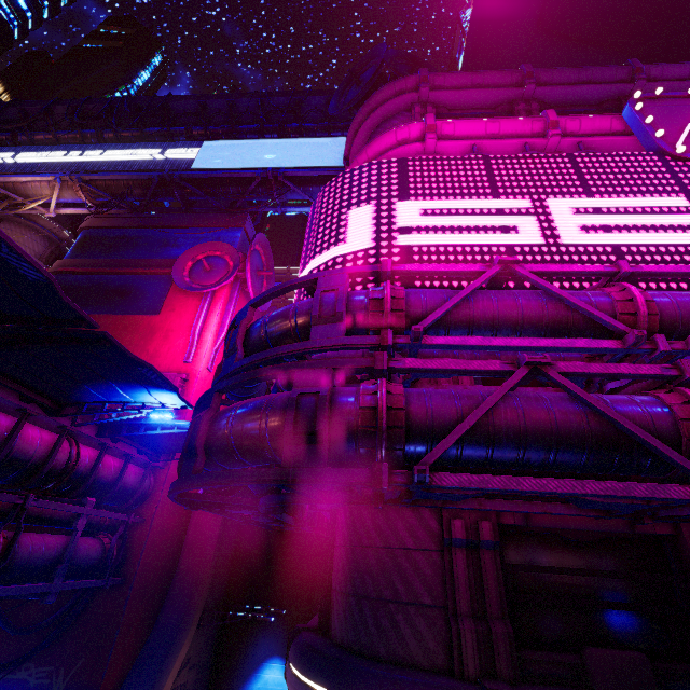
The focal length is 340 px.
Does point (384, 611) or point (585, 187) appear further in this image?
point (585, 187)

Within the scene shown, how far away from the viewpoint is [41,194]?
28.8m

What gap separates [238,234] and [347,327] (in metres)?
20.8

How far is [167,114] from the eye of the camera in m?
28.7

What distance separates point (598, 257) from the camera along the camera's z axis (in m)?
9.45

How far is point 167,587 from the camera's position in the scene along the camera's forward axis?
16.3 m

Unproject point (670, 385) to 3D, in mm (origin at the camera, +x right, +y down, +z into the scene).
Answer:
(5602, 697, 5945)

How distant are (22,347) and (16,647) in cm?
1400

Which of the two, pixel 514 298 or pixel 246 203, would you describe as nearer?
pixel 514 298

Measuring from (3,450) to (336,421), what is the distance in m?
9.80

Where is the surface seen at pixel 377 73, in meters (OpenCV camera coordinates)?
(1.92, -15.80, 20.11)

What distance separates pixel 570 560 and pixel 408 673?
420 cm

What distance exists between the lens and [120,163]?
2716 centimetres

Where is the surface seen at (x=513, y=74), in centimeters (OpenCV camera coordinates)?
(834, -1334, 1705)

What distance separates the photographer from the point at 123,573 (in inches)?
556

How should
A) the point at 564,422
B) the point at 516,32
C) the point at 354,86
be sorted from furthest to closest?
the point at 516,32
the point at 354,86
the point at 564,422

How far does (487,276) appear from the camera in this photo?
720 centimetres

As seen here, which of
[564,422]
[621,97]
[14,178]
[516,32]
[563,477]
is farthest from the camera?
[516,32]

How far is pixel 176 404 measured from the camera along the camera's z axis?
404 inches

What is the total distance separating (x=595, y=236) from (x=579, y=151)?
6.56m

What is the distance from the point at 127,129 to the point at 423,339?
33.5 meters

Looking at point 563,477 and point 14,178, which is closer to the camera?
point 563,477

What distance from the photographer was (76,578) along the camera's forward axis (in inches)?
485
